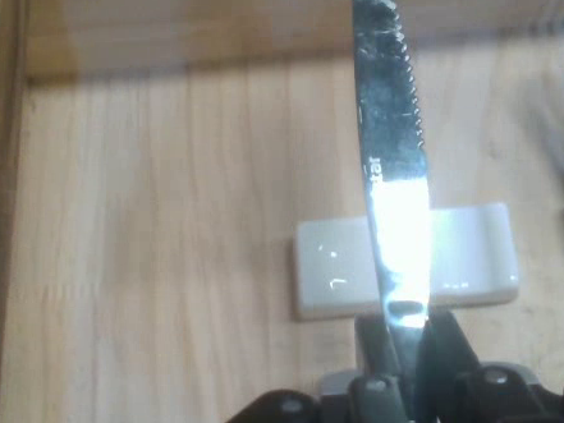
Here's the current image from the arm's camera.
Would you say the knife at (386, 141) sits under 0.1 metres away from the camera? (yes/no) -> no
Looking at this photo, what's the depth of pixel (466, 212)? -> Depth: 0.27 metres.
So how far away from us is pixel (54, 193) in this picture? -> The camera is 0.30 metres from pixel (54, 193).
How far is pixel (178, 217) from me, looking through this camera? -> Roughly 0.30 metres from the viewpoint.
